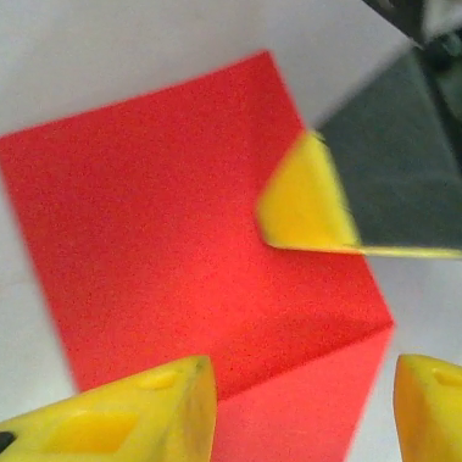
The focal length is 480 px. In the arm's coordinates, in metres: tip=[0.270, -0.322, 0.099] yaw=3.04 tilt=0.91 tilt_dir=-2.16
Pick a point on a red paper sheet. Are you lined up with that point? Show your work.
Red paper sheet: at (132, 193)
Spot straight below the gripper: (175, 373)
Error right in the image ≈ -0.020 m
Error up in the image ≈ 0.060 m
Image right, in the arm's axes = (cos(yaw), sin(yaw)) = (cos(3.04), sin(3.04)) = (-0.995, 0.101)
Image up, in the arm's axes = (-sin(yaw), cos(yaw)) = (-0.101, -0.995)
Move = error right * image right + error up * image up = -0.020 * (-0.995, 0.101) + 0.060 * (-0.101, -0.995) = (0.014, -0.062) m
New position = tip + move = (0.270, -0.322) + (0.014, -0.062) = (0.284, -0.384) m
Length of the move = sqrt(0.014^2 + (-0.062)^2) = 0.064 m
Lined up (within 0.02 m)? 0.064 >= 0.02, so no
